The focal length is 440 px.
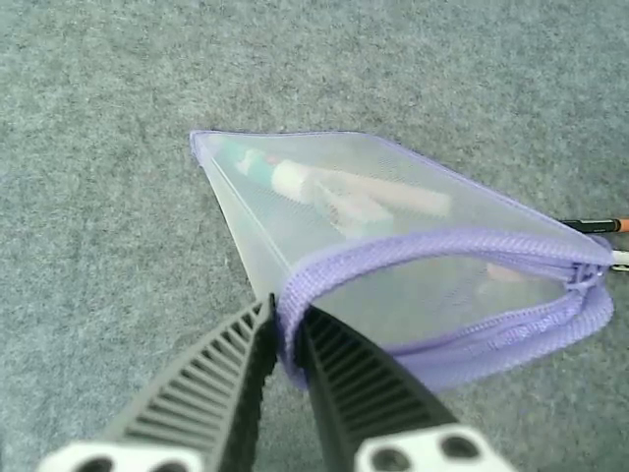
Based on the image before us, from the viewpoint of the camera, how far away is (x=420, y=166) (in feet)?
1.020

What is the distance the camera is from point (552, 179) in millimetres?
346

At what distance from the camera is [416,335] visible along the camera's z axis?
0.875 feet

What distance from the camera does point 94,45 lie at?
0.984 feet

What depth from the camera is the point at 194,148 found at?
0.974 ft

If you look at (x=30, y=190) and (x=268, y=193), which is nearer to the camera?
(x=268, y=193)

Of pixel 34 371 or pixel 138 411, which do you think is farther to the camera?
pixel 34 371

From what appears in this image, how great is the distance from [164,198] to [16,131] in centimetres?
9.9

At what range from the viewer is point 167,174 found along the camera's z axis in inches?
11.40

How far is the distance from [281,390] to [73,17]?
285mm

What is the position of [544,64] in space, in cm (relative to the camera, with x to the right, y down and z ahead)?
(19.3, -14.2, 37.0)

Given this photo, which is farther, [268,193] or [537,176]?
[537,176]

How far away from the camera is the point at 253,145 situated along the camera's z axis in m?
0.295

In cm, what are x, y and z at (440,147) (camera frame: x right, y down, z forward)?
(9.6, -6.7, 33.4)

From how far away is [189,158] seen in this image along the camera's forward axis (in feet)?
0.966

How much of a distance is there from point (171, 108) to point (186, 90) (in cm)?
1.7

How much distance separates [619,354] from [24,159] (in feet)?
1.401

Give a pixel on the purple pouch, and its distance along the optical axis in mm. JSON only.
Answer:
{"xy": [393, 256], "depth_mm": 129}
